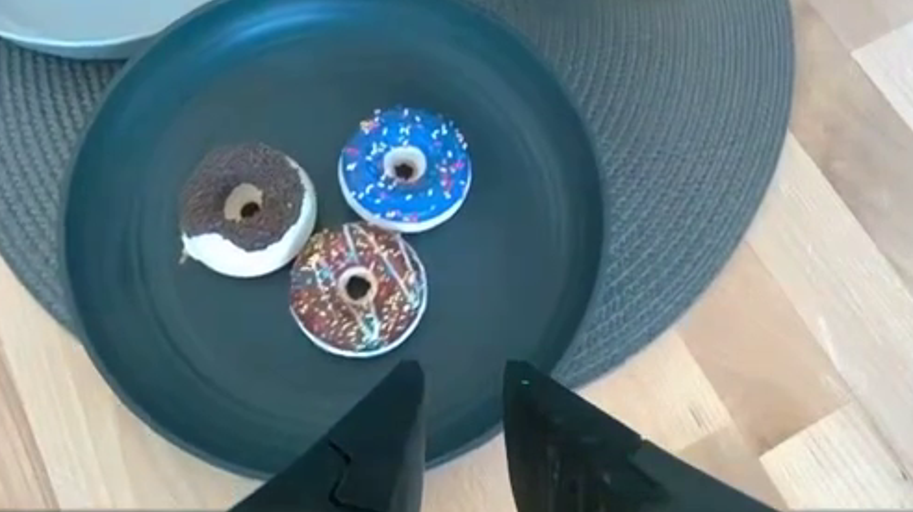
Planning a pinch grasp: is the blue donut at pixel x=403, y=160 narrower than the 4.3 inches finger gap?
Yes
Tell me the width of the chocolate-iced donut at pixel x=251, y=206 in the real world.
1.9 inches
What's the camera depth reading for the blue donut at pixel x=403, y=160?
9.0 inches
